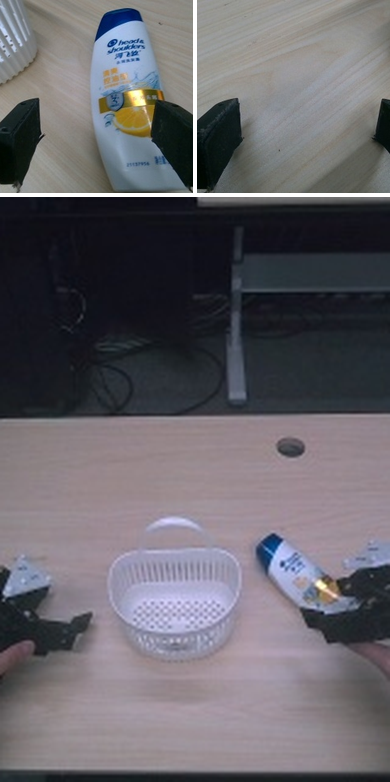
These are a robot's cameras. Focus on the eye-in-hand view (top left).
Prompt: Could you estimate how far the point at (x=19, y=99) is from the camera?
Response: Roughly 17.5 cm

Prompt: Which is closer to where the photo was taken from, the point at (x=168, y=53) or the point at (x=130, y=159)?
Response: The point at (x=130, y=159)

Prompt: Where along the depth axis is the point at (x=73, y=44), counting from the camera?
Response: Roughly 20.8 cm

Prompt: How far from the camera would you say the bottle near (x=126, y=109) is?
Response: Roughly 13.3 cm

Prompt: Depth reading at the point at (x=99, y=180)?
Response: Roughly 14.2 cm

